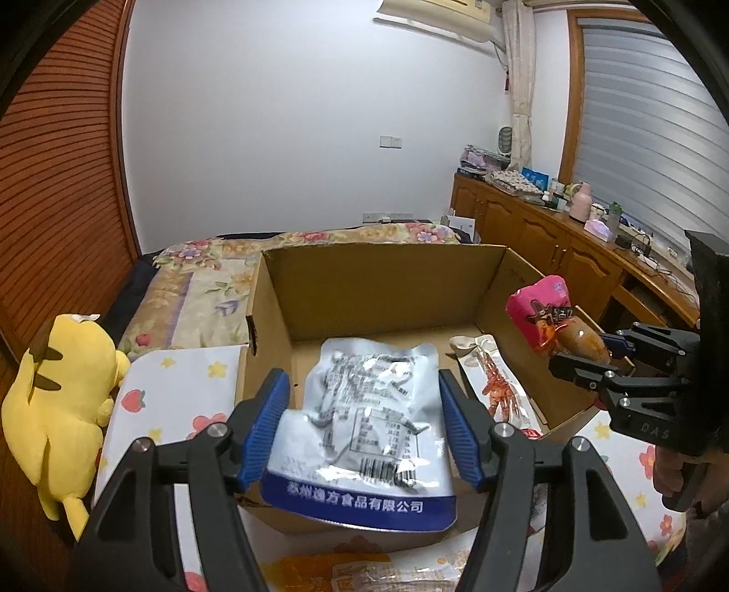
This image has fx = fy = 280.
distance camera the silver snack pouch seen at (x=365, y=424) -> 8.8 cm
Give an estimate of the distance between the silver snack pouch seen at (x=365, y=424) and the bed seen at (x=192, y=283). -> 96.8 cm
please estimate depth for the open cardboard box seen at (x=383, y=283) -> 31.6 cm
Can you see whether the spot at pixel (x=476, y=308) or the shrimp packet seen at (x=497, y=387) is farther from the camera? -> the spot at pixel (x=476, y=308)
